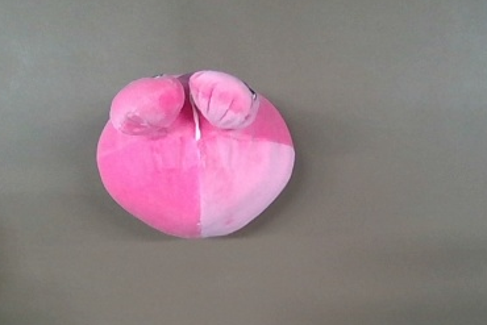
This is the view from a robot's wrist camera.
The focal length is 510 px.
Q1. I need the width of the round pink plush toy at [196, 166]. Answer in centimeters.
A1. about 18.4cm

Q2. whats closer to the camera the bare brown worktop at [474, 107] or the round pink plush toy at [196, 166]
A2. the round pink plush toy

